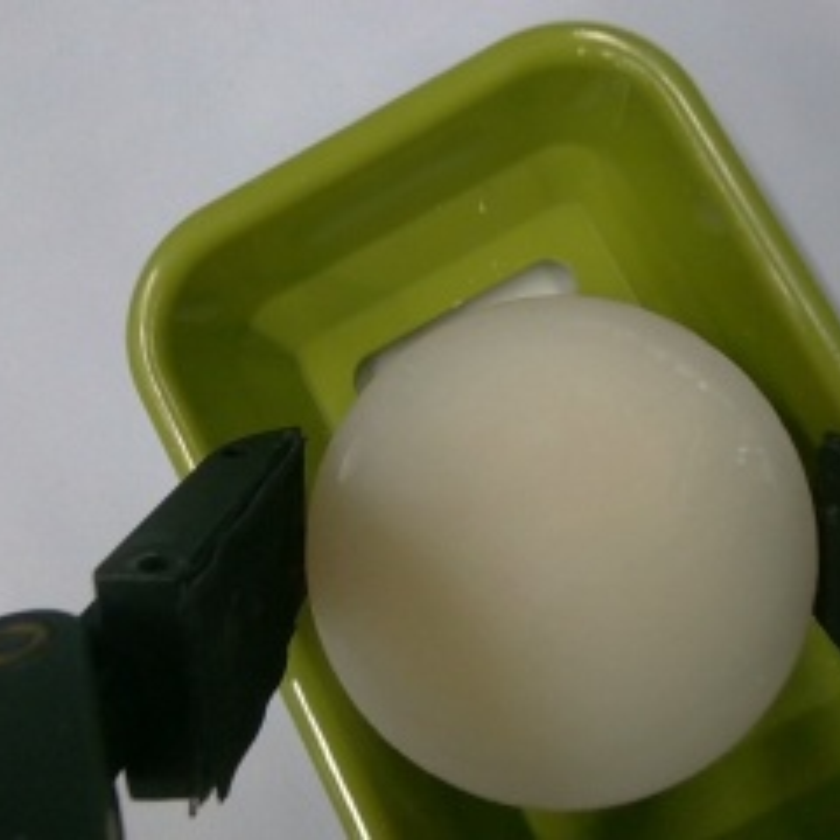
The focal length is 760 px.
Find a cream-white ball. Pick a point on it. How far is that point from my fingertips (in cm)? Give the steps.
Where the fingertips would meet: at (542, 463), depth: about 11.2 cm
Cream-white ball: at (561, 540), depth: about 7.6 cm
Forward = object depth - fingertip depth = 7.6 - 11.2 = -3.6 cm
Right of the fingertips: about -0.1 cm
Down from the fingertips: about 0.6 cm
Total distance = sqrt(forward^2 + right^2 + down^2) = sqrt((-3.6)^2 + (-0.1)^2 + 0.6^2) = 3.7 cm
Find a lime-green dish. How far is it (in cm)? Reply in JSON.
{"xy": [551, 155], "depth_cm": 12.4}
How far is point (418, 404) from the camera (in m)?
0.078
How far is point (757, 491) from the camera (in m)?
0.077
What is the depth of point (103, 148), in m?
0.156
